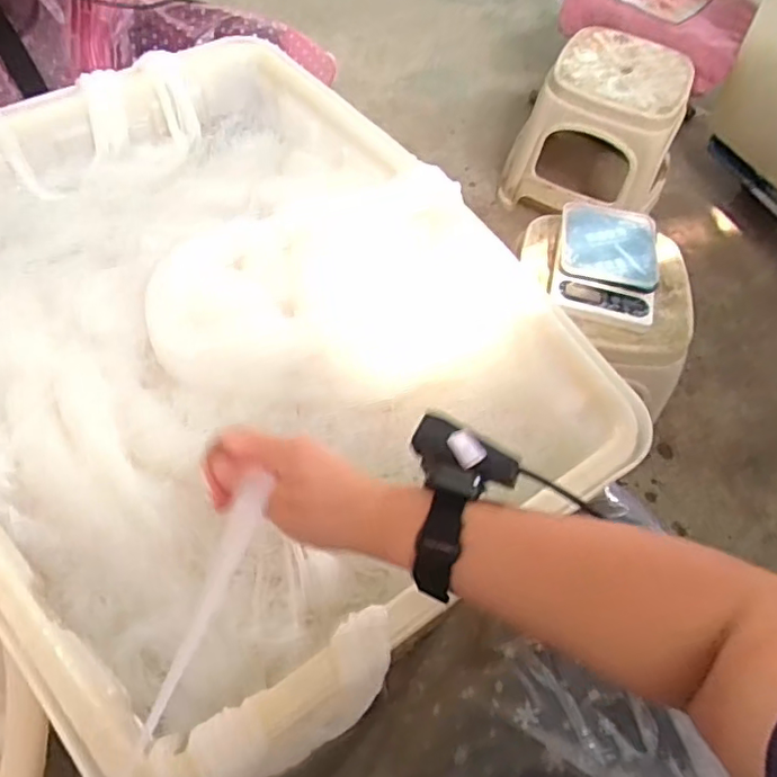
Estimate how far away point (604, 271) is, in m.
0.838
